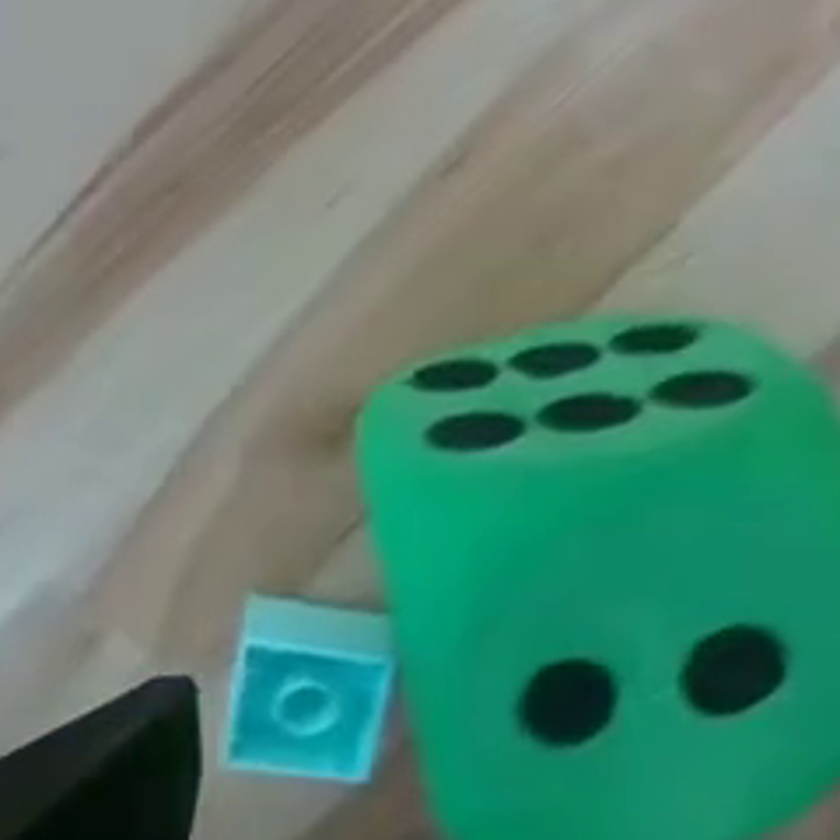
### i need to know: does the green dotted foam die go farther from the camera or closer to the camera when it's moved to the small blue brick at (309, 701)?
farther

### Against the small blue brick at (309, 701), is the green dotted foam die down or up in the picture?
up

### The small blue brick at (309, 701) stays put; if you carried the green dotted foam die there, would you move it right or left across the image?
left

### Hey, can you tell me if the small blue brick at (309, 701) is wider than 7 centimeters?
No.

